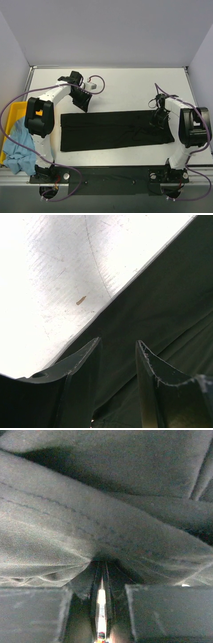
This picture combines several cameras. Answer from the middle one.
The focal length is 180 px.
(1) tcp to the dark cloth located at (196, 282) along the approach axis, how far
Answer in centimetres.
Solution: Approx. 7.7 centimetres
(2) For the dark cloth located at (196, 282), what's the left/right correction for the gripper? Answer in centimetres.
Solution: Right: 8.4 centimetres
